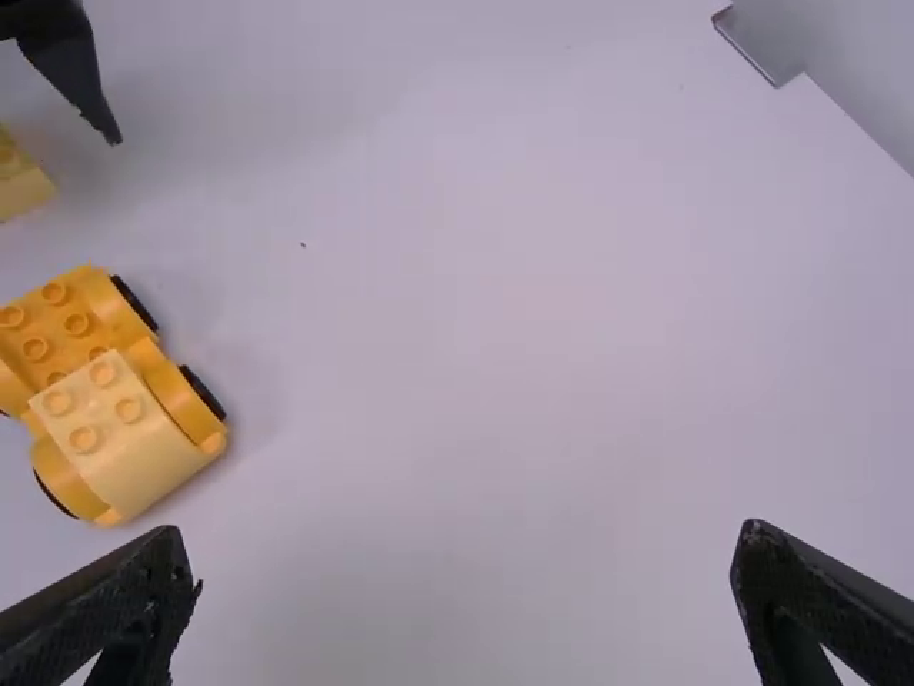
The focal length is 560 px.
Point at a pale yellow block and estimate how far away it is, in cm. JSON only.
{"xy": [124, 446], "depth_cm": 18.7}
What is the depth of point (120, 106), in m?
0.267
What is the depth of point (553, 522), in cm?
24.1
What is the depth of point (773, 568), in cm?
8.3
